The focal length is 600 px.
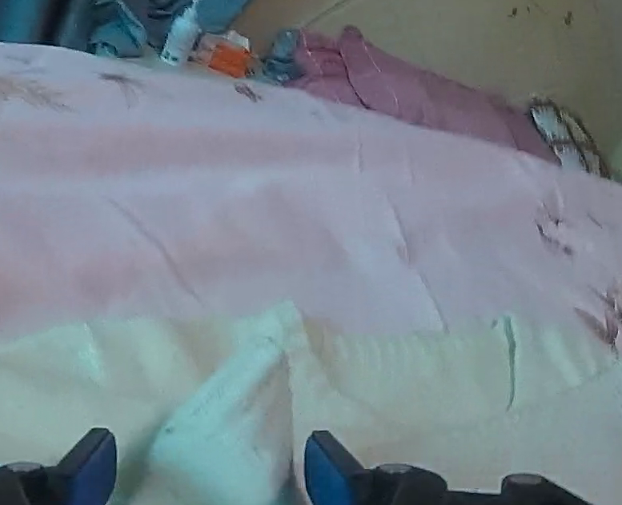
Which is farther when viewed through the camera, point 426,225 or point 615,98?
point 615,98

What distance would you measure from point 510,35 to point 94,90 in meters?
1.869

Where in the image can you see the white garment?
(229,397)

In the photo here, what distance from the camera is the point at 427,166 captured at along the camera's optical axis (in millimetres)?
450

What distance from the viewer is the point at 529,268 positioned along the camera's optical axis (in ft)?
1.422

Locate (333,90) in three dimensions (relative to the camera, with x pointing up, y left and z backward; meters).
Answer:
(0.411, -0.064, -1.481)

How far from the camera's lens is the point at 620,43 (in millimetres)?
2126

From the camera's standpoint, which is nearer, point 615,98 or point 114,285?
point 114,285

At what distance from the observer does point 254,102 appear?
39.2 centimetres

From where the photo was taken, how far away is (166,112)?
0.326 meters

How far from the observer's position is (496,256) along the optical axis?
413 millimetres

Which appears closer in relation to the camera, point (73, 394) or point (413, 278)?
point (73, 394)

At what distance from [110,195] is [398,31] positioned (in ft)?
5.275

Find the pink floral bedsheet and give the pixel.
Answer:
[148,208]

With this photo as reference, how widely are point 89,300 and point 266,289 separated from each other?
8.5cm

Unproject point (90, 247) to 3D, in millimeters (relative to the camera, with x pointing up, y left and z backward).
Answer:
(3, 87, -223)

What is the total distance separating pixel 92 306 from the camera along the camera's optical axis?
0.205 m

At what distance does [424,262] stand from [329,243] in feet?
0.238

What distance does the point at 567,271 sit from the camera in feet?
1.555
